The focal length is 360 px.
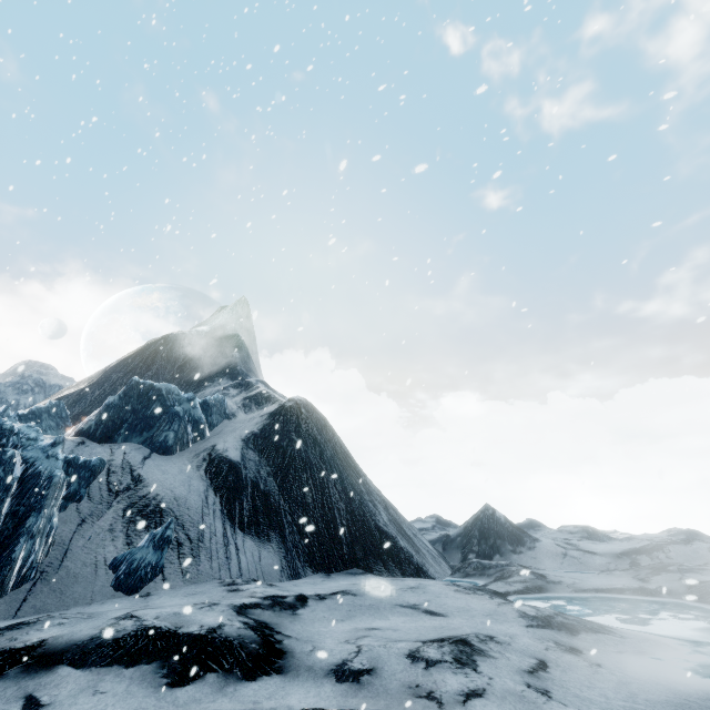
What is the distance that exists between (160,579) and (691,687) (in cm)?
1285

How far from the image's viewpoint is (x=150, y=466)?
651 inches

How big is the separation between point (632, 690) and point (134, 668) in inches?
287

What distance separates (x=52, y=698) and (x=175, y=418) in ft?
54.0

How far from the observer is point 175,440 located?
1897 centimetres

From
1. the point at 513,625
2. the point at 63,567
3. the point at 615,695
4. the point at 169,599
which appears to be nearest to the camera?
the point at 615,695

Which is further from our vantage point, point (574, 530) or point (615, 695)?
point (574, 530)

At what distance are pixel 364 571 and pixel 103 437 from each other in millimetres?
14553

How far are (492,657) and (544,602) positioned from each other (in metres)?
9.03

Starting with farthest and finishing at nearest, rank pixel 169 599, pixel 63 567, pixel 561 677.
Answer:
pixel 63 567
pixel 169 599
pixel 561 677

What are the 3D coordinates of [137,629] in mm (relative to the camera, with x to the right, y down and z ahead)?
(-3708, 4671, 6039)

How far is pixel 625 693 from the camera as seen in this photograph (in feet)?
16.5

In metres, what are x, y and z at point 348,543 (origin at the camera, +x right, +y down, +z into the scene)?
(-0.29, 9.00, 17.00)

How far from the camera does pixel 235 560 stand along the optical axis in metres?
13.0

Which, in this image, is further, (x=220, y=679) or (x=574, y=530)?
(x=574, y=530)

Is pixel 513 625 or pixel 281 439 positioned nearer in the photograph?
pixel 513 625

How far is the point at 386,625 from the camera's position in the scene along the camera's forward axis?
8.40 meters

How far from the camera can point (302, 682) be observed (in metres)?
5.26

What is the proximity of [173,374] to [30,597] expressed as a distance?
2961cm

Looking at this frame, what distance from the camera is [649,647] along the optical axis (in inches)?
285

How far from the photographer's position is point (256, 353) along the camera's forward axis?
165 feet

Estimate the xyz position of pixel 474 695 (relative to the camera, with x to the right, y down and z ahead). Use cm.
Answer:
(154, 440, 459)

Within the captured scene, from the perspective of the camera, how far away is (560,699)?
15.1ft
